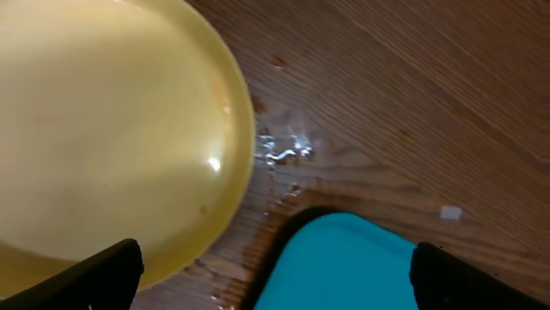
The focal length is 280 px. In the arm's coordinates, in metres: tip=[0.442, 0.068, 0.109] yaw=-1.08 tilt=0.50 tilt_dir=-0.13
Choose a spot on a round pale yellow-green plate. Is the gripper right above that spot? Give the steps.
Round pale yellow-green plate: pixel (126, 120)
Spot straight below the gripper: (231, 199)
Gap right in the image: about -0.064 m
Gap up in the image: about 0.051 m
Image right, in the arm's axes = (cos(yaw), sin(yaw)) = (cos(-1.08), sin(-1.08)) = (0.471, -0.882)
Image up, in the arm's axes = (-sin(yaw), cos(yaw)) = (0.882, 0.471)
Move = gap right * image right + gap up * image up = -0.064 * (0.471, -0.882) + 0.051 * (0.882, 0.471) = (0.015, 0.080) m
New position = tip + move = (0.442, 0.068) + (0.015, 0.080) = (0.457, 0.148) m
Length of the move = sqrt(0.015^2 + 0.080^2) = 0.081 m
Lined up (within 0.02 m)? 0.081 >= 0.02, so no
